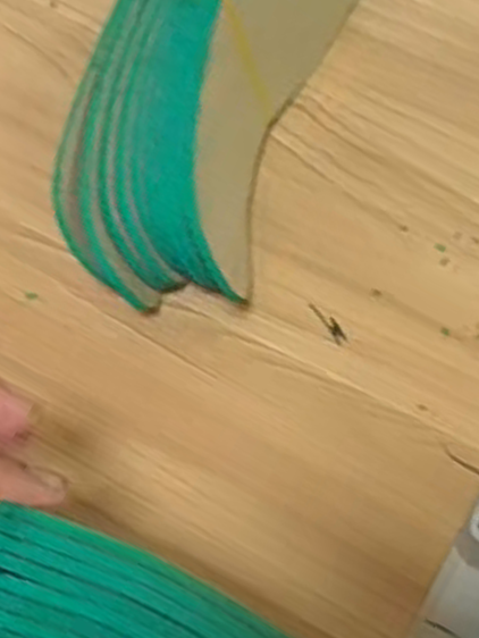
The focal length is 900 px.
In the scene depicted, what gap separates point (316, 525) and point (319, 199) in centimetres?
16.5

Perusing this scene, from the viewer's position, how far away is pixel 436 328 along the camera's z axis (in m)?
0.40

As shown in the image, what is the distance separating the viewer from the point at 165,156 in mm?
378

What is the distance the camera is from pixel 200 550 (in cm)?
34.2

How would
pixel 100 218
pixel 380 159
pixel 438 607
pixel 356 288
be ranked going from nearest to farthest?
pixel 438 607
pixel 100 218
pixel 356 288
pixel 380 159

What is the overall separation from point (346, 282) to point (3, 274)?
6.12 inches

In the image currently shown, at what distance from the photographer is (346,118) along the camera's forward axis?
0.48 metres

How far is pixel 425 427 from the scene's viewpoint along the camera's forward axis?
1.234 feet

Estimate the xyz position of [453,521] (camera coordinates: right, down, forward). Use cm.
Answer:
(8.5, 8.1, 35.0)

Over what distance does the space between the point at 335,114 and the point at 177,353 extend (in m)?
0.17

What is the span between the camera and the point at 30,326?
40.3 cm

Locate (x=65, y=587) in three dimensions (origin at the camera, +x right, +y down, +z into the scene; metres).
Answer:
(-0.047, 0.073, 0.241)

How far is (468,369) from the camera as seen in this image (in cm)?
39.3

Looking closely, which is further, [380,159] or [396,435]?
[380,159]

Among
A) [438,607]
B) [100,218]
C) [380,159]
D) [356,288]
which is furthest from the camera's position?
[380,159]

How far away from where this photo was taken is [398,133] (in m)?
0.48

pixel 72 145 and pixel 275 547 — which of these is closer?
pixel 275 547

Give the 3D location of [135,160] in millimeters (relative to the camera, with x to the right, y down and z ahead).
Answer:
(-41, -63, 377)

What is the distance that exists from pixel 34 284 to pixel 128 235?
0.07 metres

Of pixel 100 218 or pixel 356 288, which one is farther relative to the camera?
pixel 356 288

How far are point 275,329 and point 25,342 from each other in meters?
0.11

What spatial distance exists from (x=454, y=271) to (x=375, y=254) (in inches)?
1.49

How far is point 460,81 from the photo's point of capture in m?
0.50
